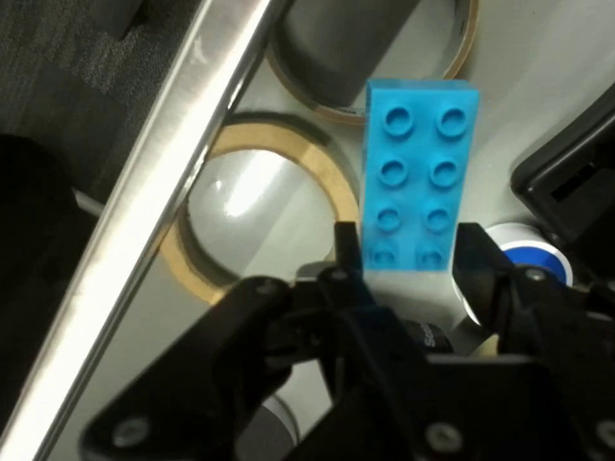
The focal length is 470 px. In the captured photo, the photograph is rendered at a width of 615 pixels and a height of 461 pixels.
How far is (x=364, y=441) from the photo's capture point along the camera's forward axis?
0.076m

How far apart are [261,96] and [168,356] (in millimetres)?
146

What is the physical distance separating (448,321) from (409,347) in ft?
0.564

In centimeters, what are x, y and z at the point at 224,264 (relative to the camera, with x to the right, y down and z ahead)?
(-4.4, 1.8, 25.0)

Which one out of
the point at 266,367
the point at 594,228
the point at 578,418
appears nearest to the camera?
the point at 578,418

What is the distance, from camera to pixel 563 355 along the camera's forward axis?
0.280ft

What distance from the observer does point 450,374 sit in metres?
0.088

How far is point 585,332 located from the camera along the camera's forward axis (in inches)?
3.66

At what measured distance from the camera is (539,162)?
0.187 meters

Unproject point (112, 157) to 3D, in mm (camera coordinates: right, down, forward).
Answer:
(-469, -175, 1155)

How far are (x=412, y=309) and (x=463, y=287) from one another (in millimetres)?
91

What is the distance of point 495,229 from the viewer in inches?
8.40

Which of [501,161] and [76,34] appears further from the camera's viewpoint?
[76,34]

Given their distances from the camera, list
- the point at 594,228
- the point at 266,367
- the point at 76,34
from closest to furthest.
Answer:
the point at 266,367 → the point at 594,228 → the point at 76,34

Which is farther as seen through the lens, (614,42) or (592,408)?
(614,42)

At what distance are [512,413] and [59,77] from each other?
1.234 m

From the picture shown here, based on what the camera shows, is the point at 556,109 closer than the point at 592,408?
No

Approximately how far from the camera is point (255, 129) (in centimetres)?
20.8

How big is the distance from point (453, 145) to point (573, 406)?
0.279 feet

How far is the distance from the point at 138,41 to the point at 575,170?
1.070 m

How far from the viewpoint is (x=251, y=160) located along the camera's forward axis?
0.226 meters

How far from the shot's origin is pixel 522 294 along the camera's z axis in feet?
0.374

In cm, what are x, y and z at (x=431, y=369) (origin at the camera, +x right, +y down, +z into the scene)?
(2.1, 2.4, 8.0)
